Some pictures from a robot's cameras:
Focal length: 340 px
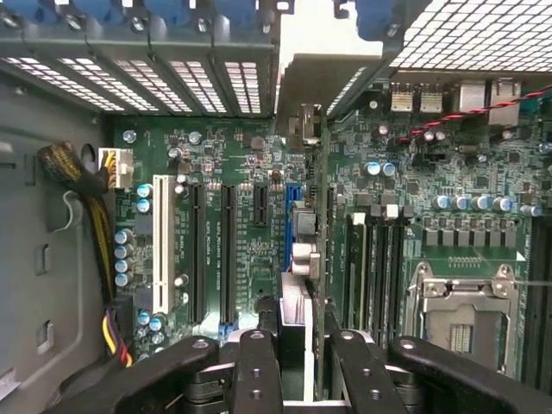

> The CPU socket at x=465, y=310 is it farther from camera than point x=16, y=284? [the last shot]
yes
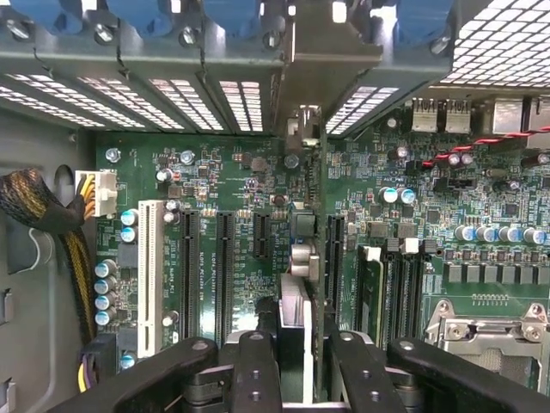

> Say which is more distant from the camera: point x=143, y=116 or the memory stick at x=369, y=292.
the memory stick at x=369, y=292
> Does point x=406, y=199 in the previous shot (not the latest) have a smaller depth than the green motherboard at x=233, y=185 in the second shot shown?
no
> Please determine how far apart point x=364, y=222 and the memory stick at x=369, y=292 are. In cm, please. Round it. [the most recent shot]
4 cm
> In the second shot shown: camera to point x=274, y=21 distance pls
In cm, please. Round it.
8 cm
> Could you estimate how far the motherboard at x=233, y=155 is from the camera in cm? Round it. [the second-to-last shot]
22 cm
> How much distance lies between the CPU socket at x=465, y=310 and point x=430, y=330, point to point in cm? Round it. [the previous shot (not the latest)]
3 cm
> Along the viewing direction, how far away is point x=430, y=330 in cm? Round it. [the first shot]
22 cm
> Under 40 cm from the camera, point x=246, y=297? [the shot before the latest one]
yes
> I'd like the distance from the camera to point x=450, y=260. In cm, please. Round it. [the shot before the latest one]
22 cm
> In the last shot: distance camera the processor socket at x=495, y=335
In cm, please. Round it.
19 cm
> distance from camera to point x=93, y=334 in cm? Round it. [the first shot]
21 cm
